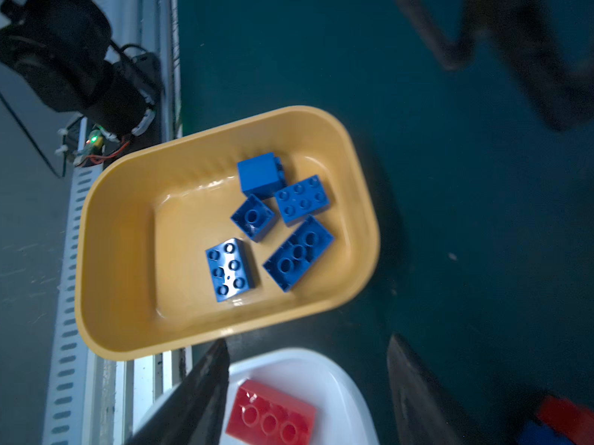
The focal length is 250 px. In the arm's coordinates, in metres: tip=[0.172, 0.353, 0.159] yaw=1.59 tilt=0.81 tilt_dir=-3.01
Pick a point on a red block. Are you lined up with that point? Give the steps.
Red block: at (270, 419)
Spot straight below the gripper: (318, 319)
Gap right in the picture ≈ -0.038 m
Gap up in the picture ≈ -0.066 m
Picture right, in the arm's axes = (cos(yaw), sin(yaw)) = (cos(1.59), sin(1.59)) = (-0.019, 1.000)
Picture up, in the arm's axes = (-sin(yaw), cos(yaw)) = (-1.000, -0.019)
Move = gap right × picture right + gap up × picture up = -0.038 × (-0.019, 1.000) + (-0.066) × (-1.000, -0.019) = (0.067, -0.037) m
Goal = tip + move = (0.172, 0.353) + (0.067, -0.037) = (0.239, 0.316) m
Distance to move = √(0.067² + (-0.037)²) = 0.077 m
Lined up (within 0.02 m)? 0.077 ≥ 0.02, so no
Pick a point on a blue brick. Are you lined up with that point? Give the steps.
Blue brick: at (299, 251)
Spot straight below the gripper: (318, 319)
Gap right in the picture ≈ -0.015 m
Gap up in the picture ≈ 0.056 m
Picture right, in the arm's axes = (cos(yaw), sin(yaw)) = (cos(1.59), sin(1.59)) = (-0.019, 1.000)
Picture up, in the arm's axes = (-sin(yaw), cos(yaw)) = (-1.000, -0.019)
Move = gap right × picture right + gap up × picture up = -0.015 × (-0.019, 1.000) + 0.056 × (-1.000, -0.019) = (-0.056, -0.016) m
Goal = tip + move = (0.172, 0.353) + (-0.056, -0.016) = (0.116, 0.337) m
Distance to move = √((-0.056)² + (-0.016)²) = 0.058 m
Lined up (within 0.02 m)? 0.058 ≥ 0.02, so no
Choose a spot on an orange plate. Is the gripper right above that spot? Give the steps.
Orange plate: at (165, 198)
Spot straight below the gripper: (318, 319)
Gap right in the picture ≈ -0.172 m
Gap up in the picture ≈ 0.119 m
Picture right, in the arm's axes = (cos(yaw), sin(yaw)) = (cos(1.59), sin(1.59)) = (-0.019, 1.000)
Picture up, in the arm's axes = (-sin(yaw), cos(yaw)) = (-1.000, -0.019)
Move = gap right × picture right + gap up × picture up = -0.172 × (-0.019, 1.000) + 0.119 × (-1.000, -0.019) = (-0.116, -0.174) m
Goal = tip + move = (0.172, 0.353) + (-0.116, -0.174) = (0.056, 0.179) m
Distance to move = √((-0.116)² + (-0.174)²) = 0.209 m
Lined up (within 0.02 m)? 0.209 ≥ 0.02, so no
